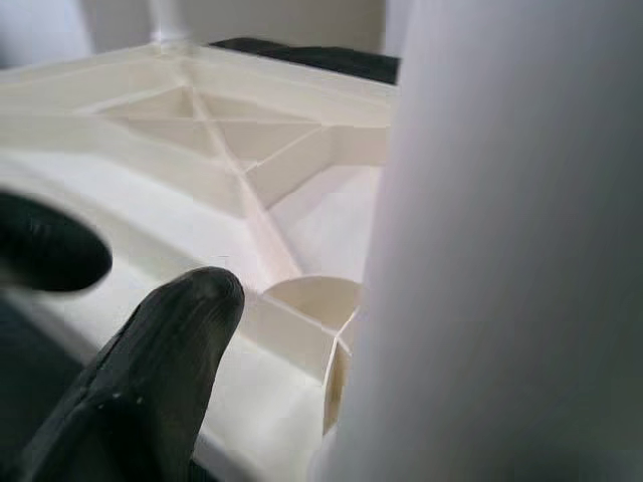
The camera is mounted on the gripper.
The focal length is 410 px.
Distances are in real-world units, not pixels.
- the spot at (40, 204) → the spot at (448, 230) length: 96mm
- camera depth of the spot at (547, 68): 63mm
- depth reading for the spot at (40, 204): 99mm
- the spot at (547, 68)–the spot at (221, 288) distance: 72mm
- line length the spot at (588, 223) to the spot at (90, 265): 104mm
